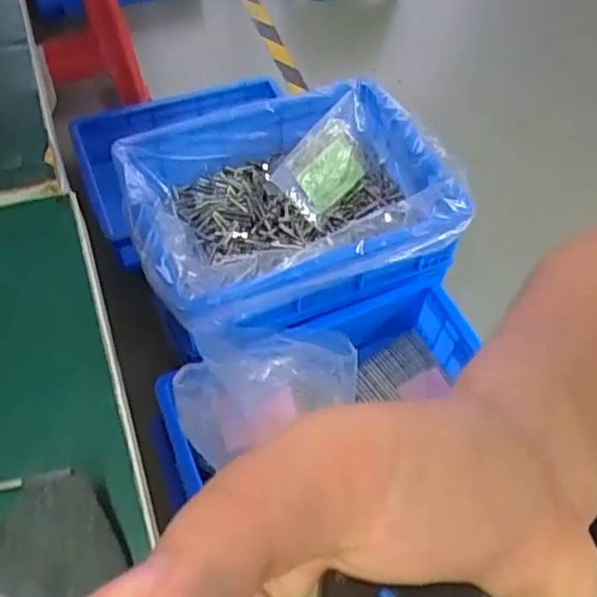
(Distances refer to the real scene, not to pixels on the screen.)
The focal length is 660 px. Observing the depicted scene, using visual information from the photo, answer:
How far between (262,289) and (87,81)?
705 millimetres

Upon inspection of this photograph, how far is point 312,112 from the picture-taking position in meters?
0.937

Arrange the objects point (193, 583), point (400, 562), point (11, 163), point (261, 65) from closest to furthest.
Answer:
point (193, 583) → point (400, 562) → point (11, 163) → point (261, 65)

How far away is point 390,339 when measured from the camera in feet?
3.058

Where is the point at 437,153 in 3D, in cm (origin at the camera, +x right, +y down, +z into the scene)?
(18.2, -19.1, 86.1)

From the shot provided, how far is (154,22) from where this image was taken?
1484mm

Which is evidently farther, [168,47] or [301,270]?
[168,47]

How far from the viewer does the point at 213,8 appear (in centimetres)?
145.6

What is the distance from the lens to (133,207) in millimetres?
813

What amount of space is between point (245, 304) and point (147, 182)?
22.6 cm

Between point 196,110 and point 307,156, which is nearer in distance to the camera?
point 307,156

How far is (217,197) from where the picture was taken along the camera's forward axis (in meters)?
0.935

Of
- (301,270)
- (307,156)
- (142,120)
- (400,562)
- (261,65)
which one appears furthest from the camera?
(261,65)

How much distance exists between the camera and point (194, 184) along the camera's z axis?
93.4cm

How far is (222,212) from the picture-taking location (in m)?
0.924

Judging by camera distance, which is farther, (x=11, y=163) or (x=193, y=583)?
(x=11, y=163)

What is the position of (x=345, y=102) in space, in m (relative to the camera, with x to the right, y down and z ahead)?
(0.065, -0.273, 0.912)

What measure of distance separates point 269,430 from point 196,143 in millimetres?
409

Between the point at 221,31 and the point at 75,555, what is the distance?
1.448 metres

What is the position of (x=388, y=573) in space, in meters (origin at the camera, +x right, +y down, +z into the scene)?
(0.017, 0.051, 0.122)

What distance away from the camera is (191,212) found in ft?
3.033

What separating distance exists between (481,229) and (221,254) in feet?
2.848

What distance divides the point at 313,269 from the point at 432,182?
221 mm
